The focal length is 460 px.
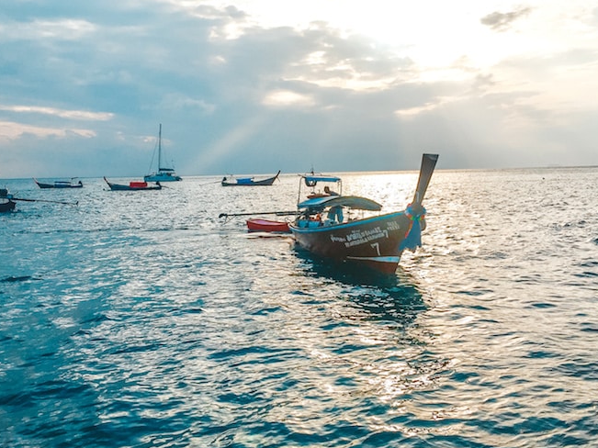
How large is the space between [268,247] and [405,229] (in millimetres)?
15064

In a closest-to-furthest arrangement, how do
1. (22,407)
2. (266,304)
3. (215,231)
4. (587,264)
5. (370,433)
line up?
(370,433) < (22,407) < (266,304) < (587,264) < (215,231)

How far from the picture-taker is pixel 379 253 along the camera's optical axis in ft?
79.1

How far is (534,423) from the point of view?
867 cm

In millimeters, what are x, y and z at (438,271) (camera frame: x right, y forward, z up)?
(7617, 25032, -2587)

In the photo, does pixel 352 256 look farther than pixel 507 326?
Yes

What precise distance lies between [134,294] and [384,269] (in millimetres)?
12452

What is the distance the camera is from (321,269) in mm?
26467

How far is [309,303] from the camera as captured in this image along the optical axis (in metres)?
19.3

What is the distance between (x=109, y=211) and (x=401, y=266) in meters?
61.5

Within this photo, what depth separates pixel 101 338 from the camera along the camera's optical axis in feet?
50.0

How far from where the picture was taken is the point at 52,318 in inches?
699

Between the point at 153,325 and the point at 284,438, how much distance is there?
30.2 feet

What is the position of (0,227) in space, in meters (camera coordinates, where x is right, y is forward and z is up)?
(-33.22, 53.16, -0.38)

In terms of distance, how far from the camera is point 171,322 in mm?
16768

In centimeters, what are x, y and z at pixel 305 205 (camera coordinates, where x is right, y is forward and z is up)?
(44, 3002, 120)

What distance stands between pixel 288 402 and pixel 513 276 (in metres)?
16.2

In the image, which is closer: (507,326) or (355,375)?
(355,375)

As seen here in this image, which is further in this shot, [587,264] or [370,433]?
[587,264]

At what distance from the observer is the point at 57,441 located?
352 inches

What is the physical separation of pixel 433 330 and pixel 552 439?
6.95 m

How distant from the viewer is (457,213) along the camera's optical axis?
64.2 meters

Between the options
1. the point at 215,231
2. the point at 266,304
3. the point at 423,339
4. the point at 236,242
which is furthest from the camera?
the point at 215,231
